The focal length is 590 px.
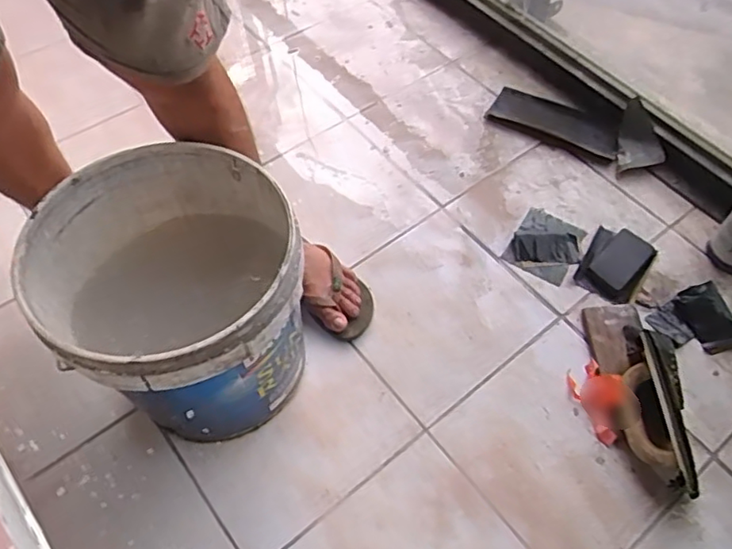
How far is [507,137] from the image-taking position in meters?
1.256

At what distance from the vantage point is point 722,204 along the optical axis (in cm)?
109.7

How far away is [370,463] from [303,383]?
17.1 centimetres

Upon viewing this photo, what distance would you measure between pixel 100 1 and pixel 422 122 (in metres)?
0.845

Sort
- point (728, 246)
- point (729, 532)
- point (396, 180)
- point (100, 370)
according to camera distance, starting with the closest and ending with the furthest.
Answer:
point (100, 370) → point (729, 532) → point (728, 246) → point (396, 180)

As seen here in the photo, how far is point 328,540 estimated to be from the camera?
83.2 cm

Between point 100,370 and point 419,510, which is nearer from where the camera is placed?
point 100,370

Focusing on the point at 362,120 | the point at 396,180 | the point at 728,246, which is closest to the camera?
the point at 728,246

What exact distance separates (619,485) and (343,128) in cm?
88.6

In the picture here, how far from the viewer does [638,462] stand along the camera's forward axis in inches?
33.77

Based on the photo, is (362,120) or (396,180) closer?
(396,180)

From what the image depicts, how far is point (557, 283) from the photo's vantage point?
1040 millimetres

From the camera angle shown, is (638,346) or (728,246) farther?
(728,246)

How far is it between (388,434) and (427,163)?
0.612 metres

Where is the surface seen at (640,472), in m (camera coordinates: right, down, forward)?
(0.411, 0.296, 0.858)

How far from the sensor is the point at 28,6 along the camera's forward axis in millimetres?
1191

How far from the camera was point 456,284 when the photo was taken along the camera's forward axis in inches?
41.65

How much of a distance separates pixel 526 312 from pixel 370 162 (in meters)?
0.458

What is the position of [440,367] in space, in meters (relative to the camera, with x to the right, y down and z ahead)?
(0.124, 0.154, 0.967)

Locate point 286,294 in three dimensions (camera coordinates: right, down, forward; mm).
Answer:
(-90, 23, 681)

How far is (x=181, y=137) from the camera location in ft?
2.603

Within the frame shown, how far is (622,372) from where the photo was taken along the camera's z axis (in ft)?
3.024

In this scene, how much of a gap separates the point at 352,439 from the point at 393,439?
0.063 m
